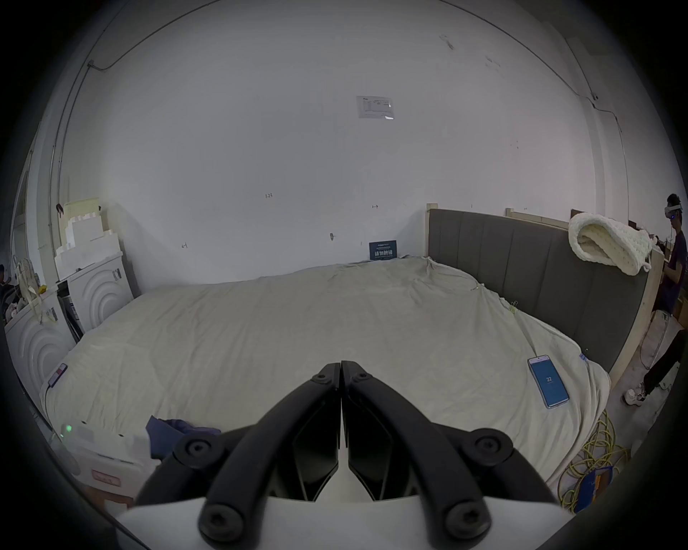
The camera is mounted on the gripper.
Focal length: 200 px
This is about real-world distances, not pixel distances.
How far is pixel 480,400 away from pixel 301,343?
0.463 m
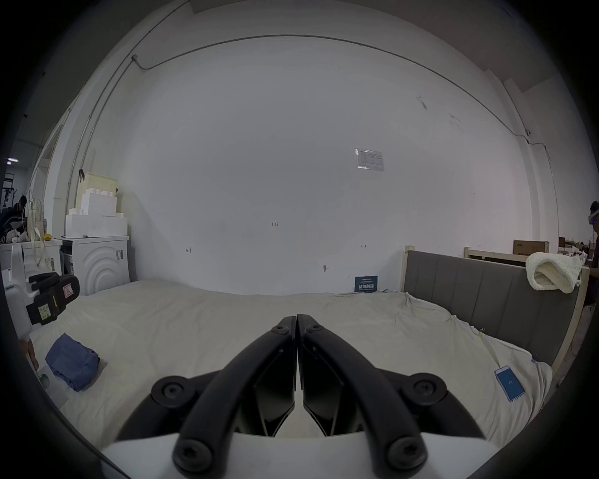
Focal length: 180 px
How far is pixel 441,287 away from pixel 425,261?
0.214 m
